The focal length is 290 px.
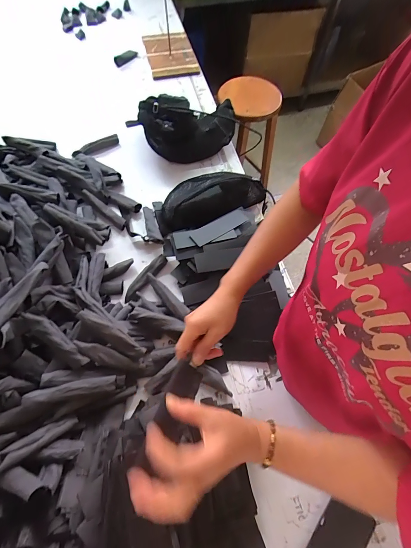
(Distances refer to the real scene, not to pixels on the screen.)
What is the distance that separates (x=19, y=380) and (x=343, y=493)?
20.31 inches

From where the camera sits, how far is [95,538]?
42.4 centimetres

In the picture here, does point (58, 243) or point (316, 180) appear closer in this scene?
point (316, 180)

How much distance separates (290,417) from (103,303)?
46.8 cm

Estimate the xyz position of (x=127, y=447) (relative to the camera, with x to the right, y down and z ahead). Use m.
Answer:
(-0.138, 0.305, 0.507)

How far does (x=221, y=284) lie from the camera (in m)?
0.482

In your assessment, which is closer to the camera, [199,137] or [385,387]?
[385,387]

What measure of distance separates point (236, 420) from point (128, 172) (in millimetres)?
781

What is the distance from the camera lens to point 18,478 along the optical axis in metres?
0.432

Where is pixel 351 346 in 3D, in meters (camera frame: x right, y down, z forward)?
(0.150, 0.075, 0.296)

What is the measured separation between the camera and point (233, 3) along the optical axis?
132.9cm

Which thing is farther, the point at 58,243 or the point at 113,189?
the point at 113,189

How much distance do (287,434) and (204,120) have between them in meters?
0.869

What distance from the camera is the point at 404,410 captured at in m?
0.250

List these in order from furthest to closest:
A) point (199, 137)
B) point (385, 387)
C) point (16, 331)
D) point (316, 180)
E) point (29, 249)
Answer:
point (199, 137), point (29, 249), point (16, 331), point (316, 180), point (385, 387)

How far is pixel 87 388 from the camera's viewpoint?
0.526 meters

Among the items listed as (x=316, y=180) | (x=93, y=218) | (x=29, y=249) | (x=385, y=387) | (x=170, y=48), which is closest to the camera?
(x=385, y=387)

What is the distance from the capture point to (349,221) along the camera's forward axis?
0.302 metres

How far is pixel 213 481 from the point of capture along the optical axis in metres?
0.316

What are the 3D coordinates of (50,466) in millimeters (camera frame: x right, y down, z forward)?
(-254, 316, 473)

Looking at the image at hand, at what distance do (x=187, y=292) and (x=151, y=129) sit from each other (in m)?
0.513

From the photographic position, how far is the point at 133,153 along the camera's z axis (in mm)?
903

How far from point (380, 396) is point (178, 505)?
8.90 inches
